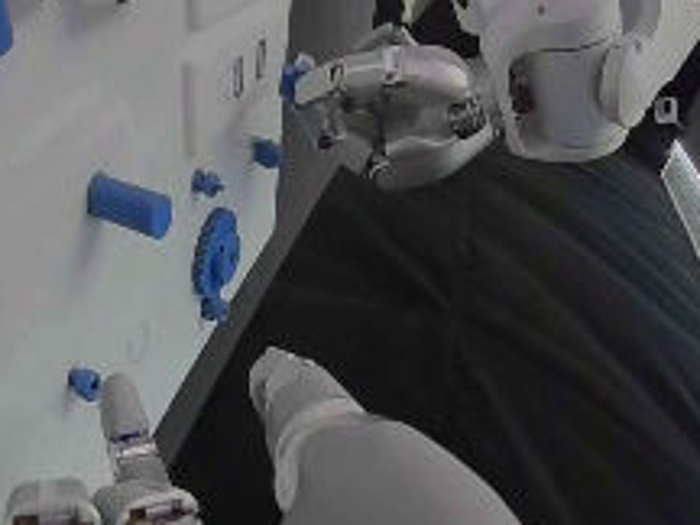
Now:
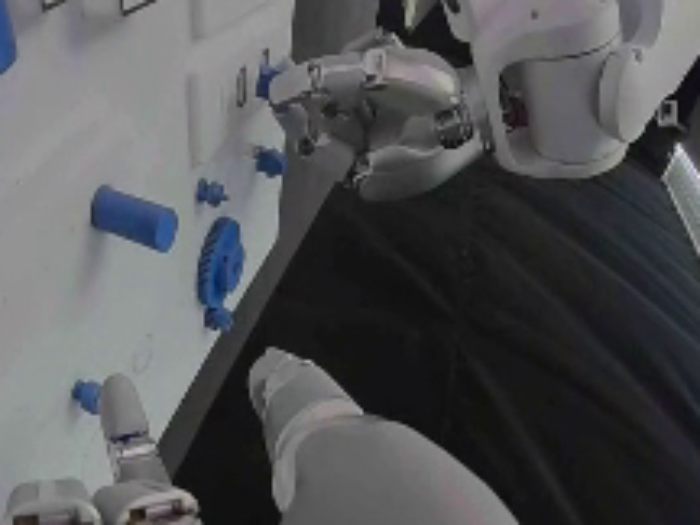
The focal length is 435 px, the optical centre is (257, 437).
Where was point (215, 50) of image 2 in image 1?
[211, 40]
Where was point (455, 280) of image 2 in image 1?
[452, 274]
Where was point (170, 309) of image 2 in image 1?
[166, 298]
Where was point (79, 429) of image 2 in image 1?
[75, 416]
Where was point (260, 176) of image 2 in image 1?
[257, 167]
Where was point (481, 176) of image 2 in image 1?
[479, 171]
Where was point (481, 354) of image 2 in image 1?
[478, 349]
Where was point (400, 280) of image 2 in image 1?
[397, 274]
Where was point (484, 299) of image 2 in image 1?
[481, 294]
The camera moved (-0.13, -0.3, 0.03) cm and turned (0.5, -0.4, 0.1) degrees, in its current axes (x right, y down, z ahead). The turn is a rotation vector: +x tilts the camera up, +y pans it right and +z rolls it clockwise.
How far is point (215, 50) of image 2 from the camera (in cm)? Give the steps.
In image 1: (211, 40)
Lens distortion: too large to triangulate
Depth by eye ≈ 22.5 cm
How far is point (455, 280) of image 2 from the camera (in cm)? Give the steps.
In image 1: (452, 274)
Lens distortion: too large to triangulate
Depth by eye ≈ 99.7 cm
